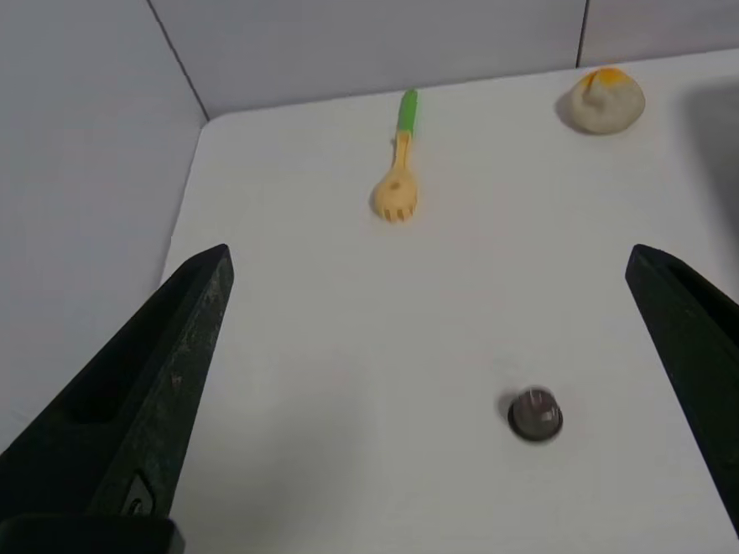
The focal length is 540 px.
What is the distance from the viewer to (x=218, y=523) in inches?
14.37

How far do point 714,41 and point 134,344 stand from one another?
60.6 centimetres

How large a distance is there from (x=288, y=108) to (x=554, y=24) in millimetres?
279

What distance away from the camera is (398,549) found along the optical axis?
0.337 m

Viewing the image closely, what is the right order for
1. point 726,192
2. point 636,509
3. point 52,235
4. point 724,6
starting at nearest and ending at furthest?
point 636,509
point 52,235
point 726,192
point 724,6

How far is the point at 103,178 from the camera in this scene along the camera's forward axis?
0.427m

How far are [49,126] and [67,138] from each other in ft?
0.058

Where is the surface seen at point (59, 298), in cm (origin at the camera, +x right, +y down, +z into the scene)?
(-21.2, 1.5, 37.3)

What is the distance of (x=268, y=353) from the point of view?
426mm

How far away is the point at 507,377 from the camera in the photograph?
14.97 inches

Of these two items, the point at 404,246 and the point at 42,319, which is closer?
the point at 42,319

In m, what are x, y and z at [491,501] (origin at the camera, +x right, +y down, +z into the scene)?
(0.077, 0.141, 0.341)

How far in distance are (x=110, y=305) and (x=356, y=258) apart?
19.6 cm

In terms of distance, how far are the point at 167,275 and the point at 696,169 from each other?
18.20 inches

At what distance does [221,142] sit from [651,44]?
0.441 meters

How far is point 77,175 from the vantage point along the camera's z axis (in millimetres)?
398

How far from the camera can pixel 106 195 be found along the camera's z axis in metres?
0.428

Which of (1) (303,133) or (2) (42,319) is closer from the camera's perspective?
(2) (42,319)

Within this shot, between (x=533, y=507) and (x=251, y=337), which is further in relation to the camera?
(x=251, y=337)

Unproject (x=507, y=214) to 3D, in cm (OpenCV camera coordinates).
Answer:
(11.7, -5.3, 45.4)

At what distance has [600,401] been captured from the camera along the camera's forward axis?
1.179 feet

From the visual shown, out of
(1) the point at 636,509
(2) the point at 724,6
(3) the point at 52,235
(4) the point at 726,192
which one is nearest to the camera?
(1) the point at 636,509

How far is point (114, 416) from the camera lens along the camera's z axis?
7.7 centimetres
